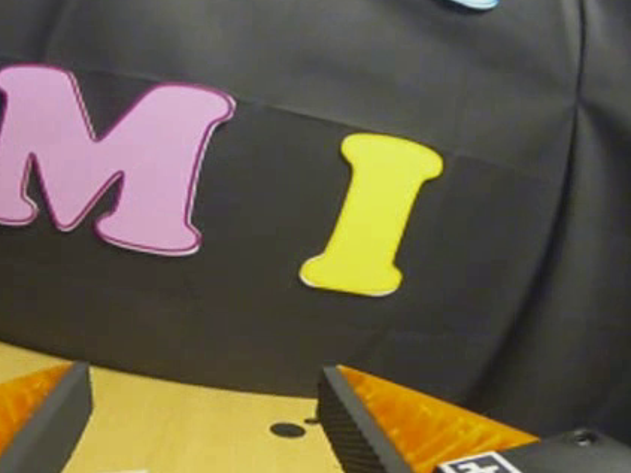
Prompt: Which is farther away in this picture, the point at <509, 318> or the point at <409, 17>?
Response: The point at <509, 318>

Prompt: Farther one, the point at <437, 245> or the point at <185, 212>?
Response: The point at <437, 245>

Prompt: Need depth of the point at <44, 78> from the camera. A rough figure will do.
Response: 534 millimetres

